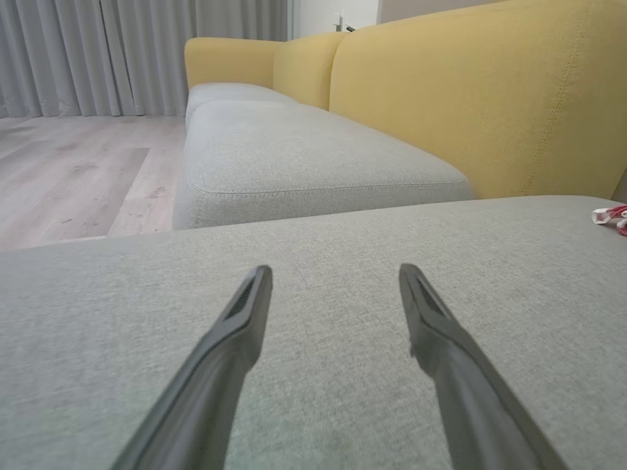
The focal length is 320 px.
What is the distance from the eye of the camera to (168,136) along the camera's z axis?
232.0 centimetres

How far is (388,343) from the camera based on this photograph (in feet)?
0.497

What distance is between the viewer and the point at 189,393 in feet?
0.206

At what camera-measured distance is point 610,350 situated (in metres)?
0.150

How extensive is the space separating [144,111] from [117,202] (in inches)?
89.37

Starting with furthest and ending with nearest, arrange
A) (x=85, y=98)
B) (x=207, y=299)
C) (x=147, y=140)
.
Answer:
(x=85, y=98) → (x=147, y=140) → (x=207, y=299)

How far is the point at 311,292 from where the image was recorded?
0.188 meters

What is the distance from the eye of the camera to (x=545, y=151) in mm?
561

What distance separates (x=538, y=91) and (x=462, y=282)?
54.2 centimetres

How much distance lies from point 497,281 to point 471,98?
623mm

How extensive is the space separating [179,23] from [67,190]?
7.584 ft

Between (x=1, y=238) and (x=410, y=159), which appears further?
(x=1, y=238)

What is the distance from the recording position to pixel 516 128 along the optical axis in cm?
58.6

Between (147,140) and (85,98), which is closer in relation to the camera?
(147,140)

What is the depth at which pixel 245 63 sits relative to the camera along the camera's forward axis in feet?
8.216

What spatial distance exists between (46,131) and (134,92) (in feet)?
3.054

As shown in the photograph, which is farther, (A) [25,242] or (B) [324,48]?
(B) [324,48]

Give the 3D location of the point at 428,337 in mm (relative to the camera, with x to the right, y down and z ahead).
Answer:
(28, 25, 74)

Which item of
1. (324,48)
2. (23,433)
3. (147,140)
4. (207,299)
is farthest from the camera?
(147,140)

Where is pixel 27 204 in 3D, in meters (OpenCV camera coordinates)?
(-1.064, -0.113, 1.219)

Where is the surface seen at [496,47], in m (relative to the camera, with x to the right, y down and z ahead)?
(0.365, -0.375, 0.619)

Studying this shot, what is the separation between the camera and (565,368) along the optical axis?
5.48 inches

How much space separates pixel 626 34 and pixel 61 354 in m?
0.826
